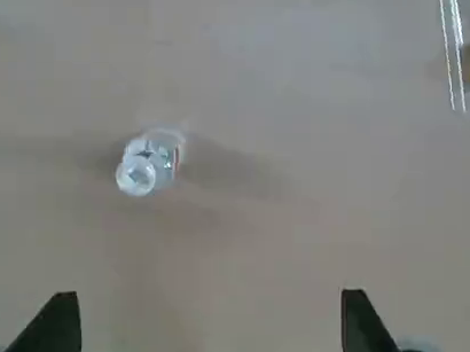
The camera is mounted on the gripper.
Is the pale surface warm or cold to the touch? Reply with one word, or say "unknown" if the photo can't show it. Unknown
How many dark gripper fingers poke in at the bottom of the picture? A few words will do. Two dark fingers
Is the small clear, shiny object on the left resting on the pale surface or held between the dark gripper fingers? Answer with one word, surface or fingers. Surface
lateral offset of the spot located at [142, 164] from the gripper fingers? Roughly 9.6 centimeters left for the spot located at [142, 164].
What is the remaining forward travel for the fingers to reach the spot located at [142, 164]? Roughly 32.5 centimeters ahead of the tips.
